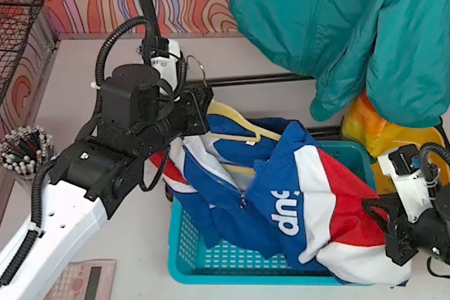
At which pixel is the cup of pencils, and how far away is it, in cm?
(21, 150), 81.7 cm
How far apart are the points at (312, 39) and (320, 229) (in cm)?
32.3
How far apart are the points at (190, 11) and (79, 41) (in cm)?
30.5
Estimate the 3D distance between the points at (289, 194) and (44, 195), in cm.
38.3
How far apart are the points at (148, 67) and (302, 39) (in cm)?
34.2
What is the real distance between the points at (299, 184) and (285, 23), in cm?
28.1
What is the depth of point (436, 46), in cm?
66.1
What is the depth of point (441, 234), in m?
0.578
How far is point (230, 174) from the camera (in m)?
0.795
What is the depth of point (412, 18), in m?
0.616
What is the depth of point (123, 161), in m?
0.538
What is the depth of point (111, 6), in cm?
119.2
